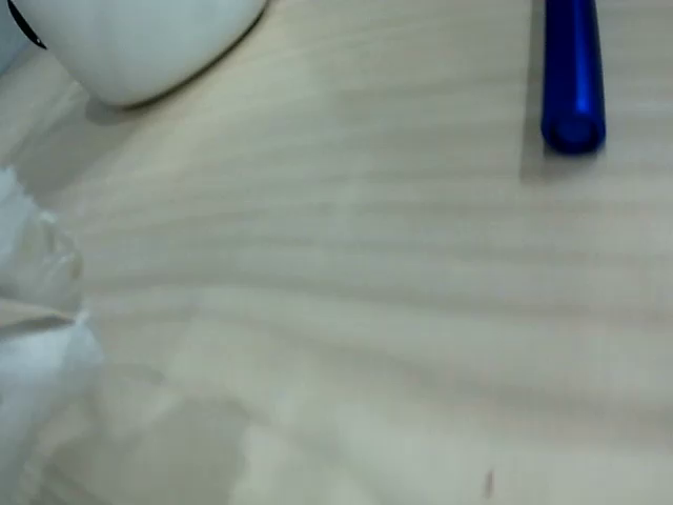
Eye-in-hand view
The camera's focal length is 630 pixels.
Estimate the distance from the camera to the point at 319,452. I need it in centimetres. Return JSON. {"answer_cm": 9.0}
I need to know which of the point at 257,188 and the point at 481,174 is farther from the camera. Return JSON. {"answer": "point at 257,188"}
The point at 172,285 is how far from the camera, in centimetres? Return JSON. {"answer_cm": 13.4}
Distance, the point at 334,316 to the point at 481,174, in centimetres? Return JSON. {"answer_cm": 3.6}
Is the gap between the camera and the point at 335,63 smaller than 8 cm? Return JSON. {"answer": false}
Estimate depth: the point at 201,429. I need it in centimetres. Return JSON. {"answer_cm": 10.3}
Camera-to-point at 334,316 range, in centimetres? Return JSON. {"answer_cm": 10.5}
